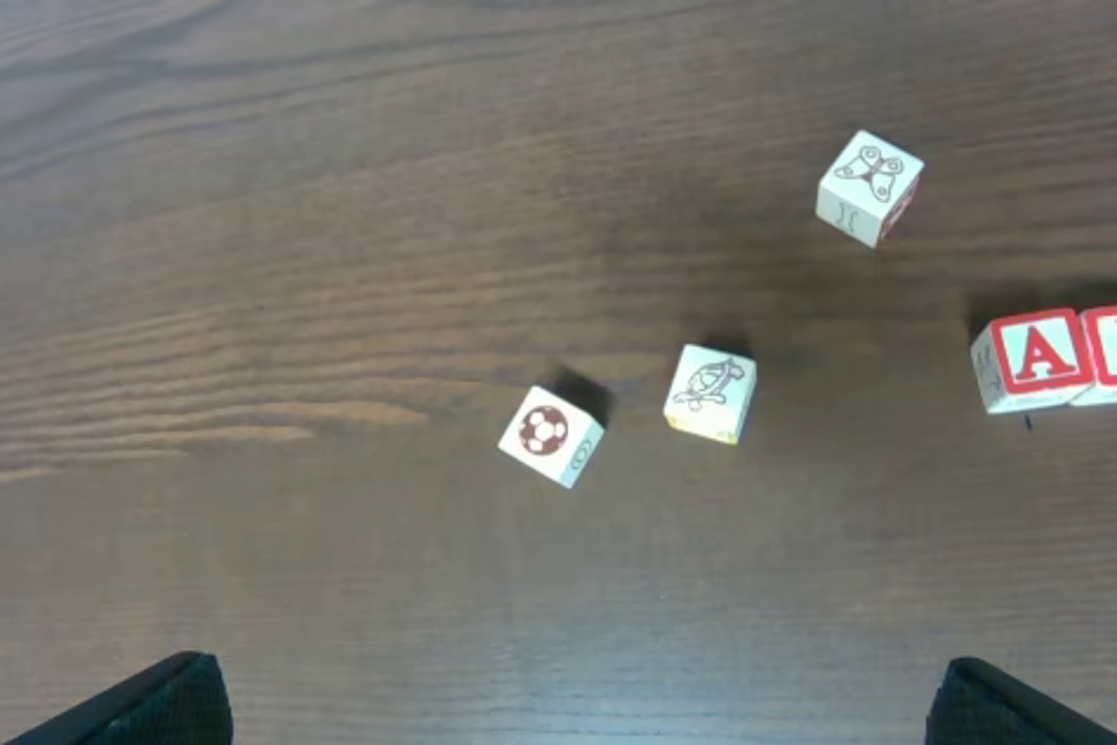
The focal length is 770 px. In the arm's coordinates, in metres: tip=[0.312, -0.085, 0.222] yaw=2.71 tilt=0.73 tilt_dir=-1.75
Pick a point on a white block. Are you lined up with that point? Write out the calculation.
White block: at (552, 437)
Going straight down, the gripper lands at: (692, 641)
Offset right in the image ≈ -0.052 m
Offset up in the image ≈ 0.082 m
Image right, in the arm's axes = (cos(yaw), sin(yaw)) = (cos(2.71), sin(2.71)) = (-0.908, 0.418)
Image up, in the arm's axes = (-sin(yaw), cos(yaw)) = (-0.418, -0.908)
Move = offset right × image right + offset up × image up = -0.052 × (-0.908, 0.418) + 0.082 × (-0.418, -0.908) = (0.013, -0.096) m
New position = tip + move = (0.312, -0.085) + (0.013, -0.096) = (0.325, -0.181) m
Distance to move = √(0.013² + (-0.096)²) = 0.097 m
Lined up (within 0.02 m)? 0.097 ≥ 0.02, so no
